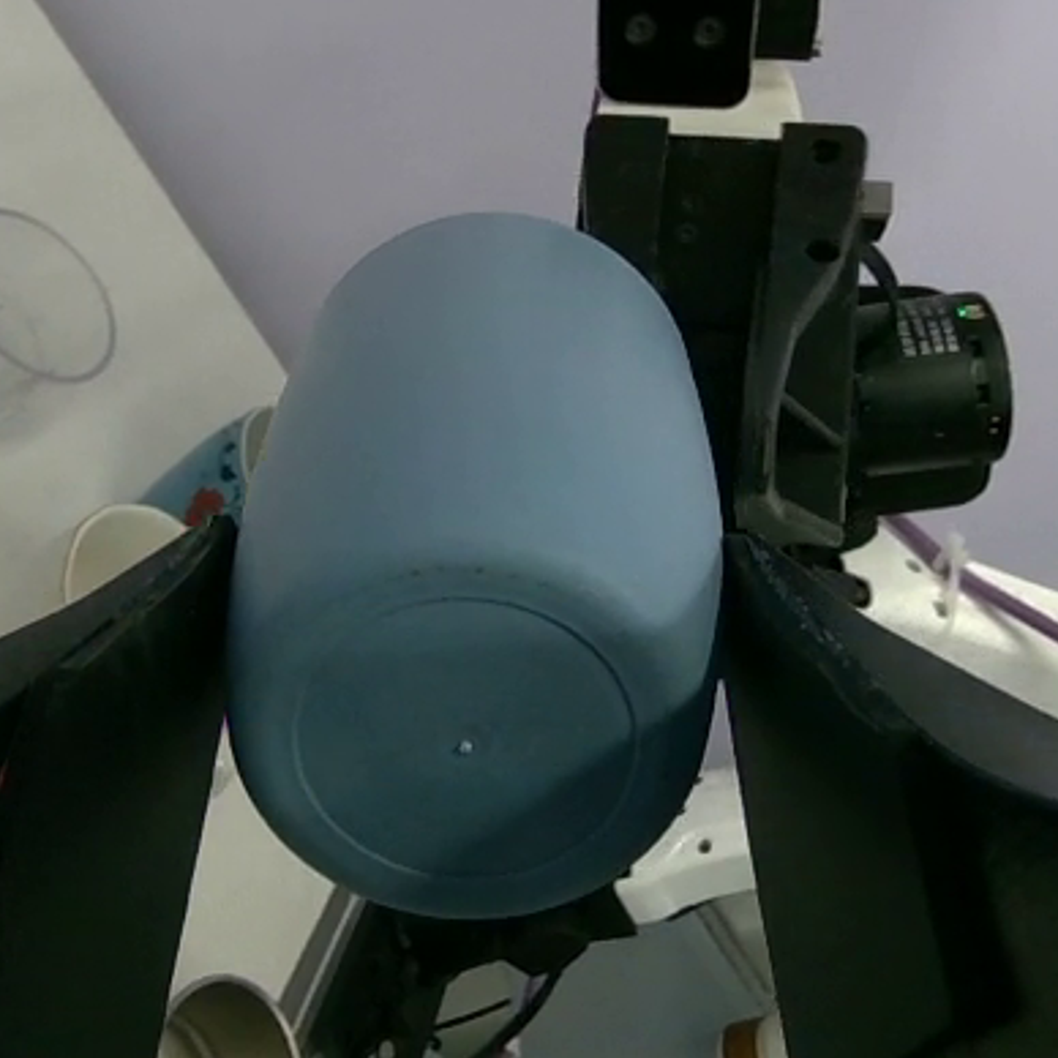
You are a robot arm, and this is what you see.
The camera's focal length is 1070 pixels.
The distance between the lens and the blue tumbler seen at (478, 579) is 0.108 m.
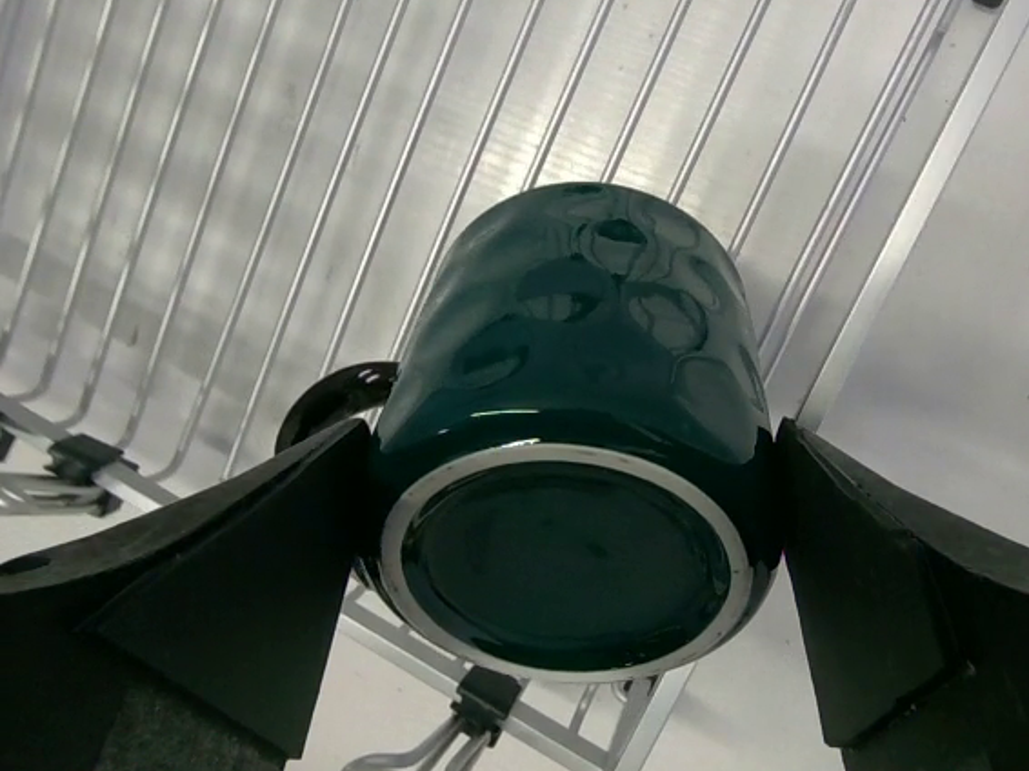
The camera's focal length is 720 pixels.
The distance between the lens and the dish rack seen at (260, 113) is 0.311 m.
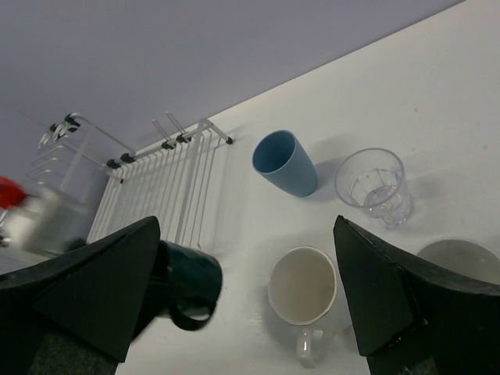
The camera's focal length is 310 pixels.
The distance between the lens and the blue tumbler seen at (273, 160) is 0.510 m.
